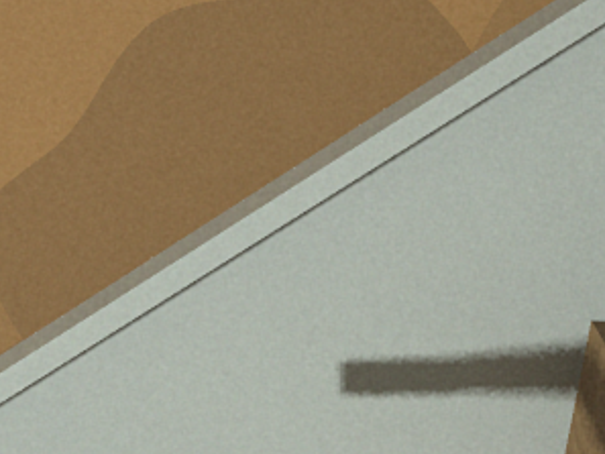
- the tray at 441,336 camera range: 9.3 in
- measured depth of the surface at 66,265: 9.2 in
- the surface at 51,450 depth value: 9.6 in
